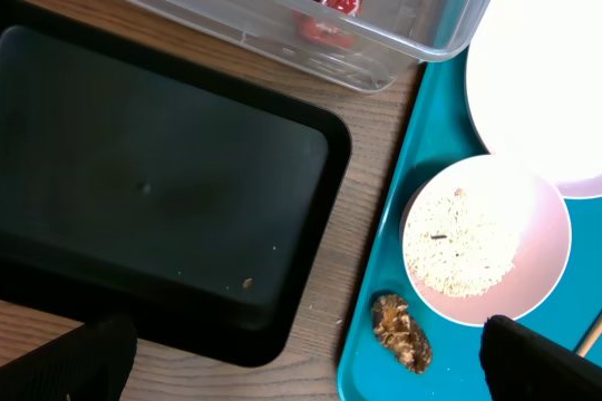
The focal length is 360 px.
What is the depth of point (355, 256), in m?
0.292
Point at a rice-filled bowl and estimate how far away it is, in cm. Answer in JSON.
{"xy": [485, 224], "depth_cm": 27.7}
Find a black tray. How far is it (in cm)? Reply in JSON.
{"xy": [148, 173], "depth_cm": 27.0}
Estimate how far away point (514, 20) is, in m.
0.274
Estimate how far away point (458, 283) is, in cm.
27.6
